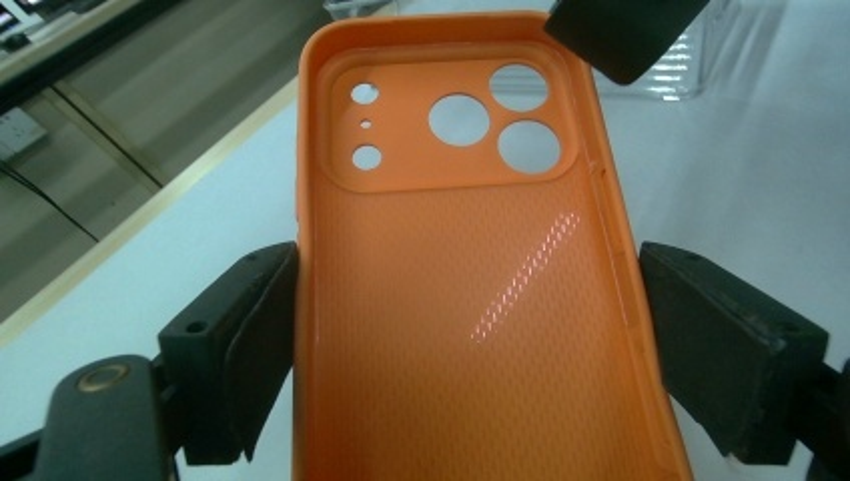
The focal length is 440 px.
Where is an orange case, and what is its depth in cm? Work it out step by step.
Position in the image: (476, 367)
Edges: (301, 248), (632, 245)
Span in the image = sqrt((632 - 301)^2 + (248 - 245)^2) = 331 px
Physical span ≈ 6.9 cm
Depth = focal length * physical span / span in the image = 440 * 6.9 / 331 = 9.2 cm
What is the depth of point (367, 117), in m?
0.105
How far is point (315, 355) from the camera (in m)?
0.087
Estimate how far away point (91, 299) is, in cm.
31.4
